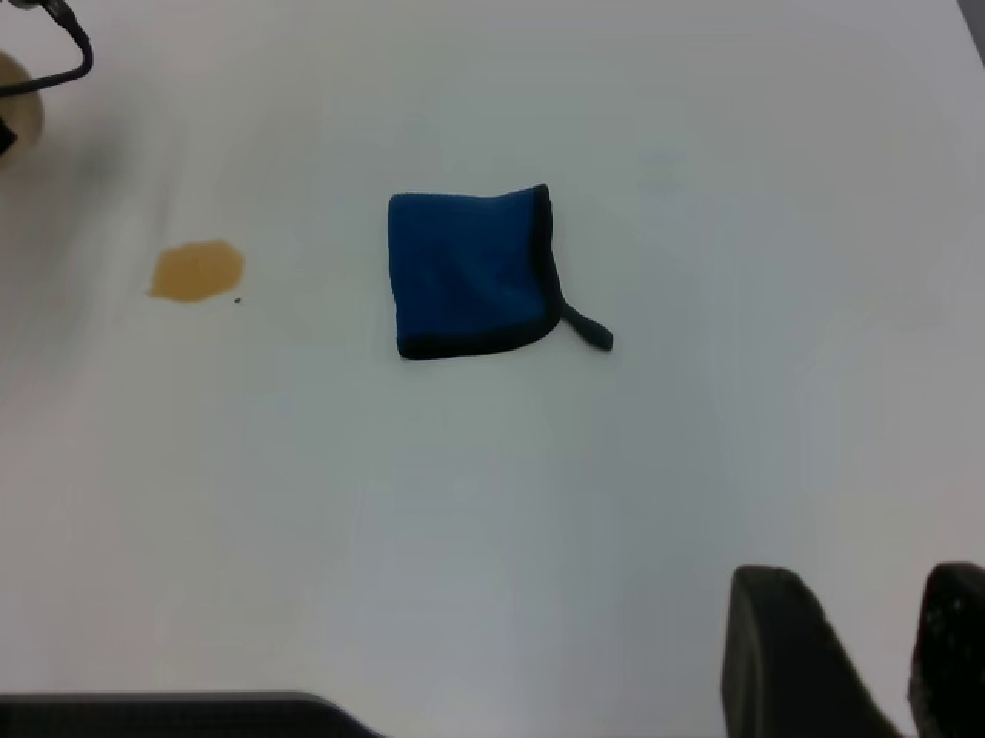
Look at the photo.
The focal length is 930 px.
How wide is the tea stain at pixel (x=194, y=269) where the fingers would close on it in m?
Approx. 0.058 m

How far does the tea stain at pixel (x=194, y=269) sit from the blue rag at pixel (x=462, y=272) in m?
Approx. 0.176 m

